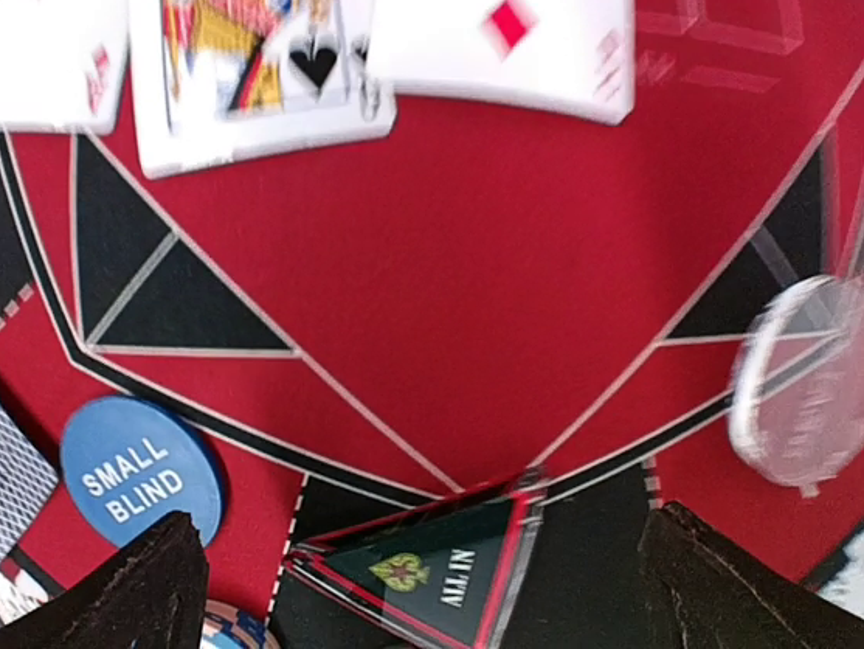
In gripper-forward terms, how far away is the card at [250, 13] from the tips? 6.0 centimeters.
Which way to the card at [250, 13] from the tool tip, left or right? Left.
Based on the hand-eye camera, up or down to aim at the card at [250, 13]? Up.
